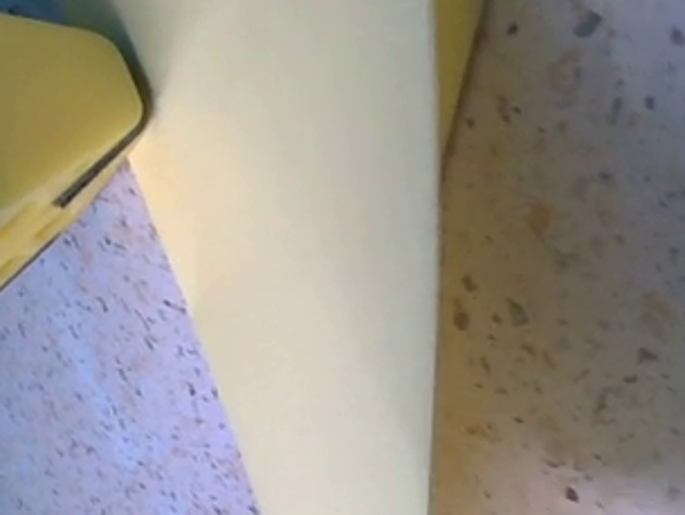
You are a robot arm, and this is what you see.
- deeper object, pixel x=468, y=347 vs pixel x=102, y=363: Pixel x=102, y=363
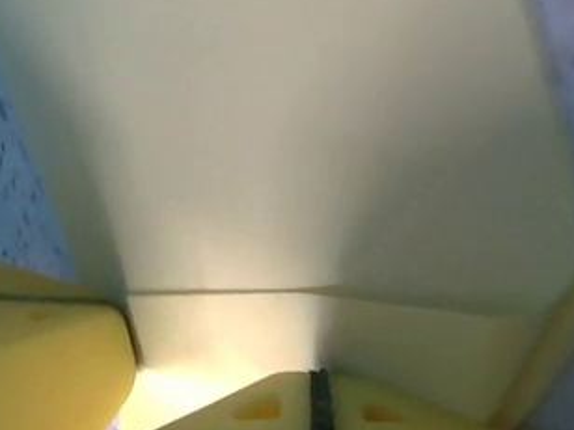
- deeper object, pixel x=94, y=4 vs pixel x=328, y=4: Pixel x=94, y=4
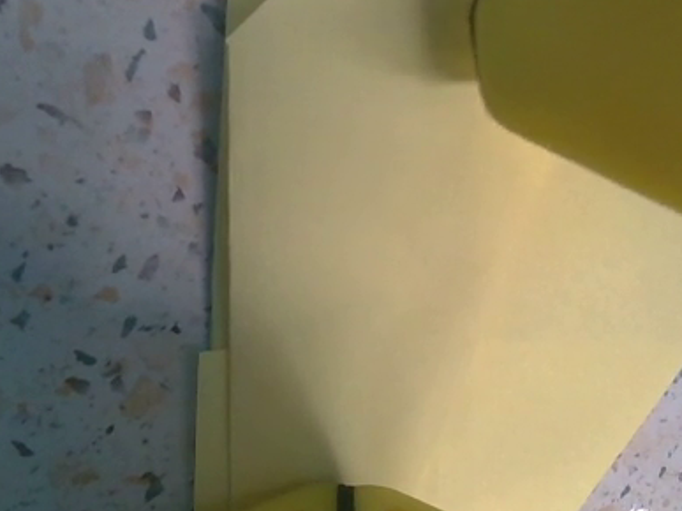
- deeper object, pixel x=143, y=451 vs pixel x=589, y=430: Pixel x=589, y=430
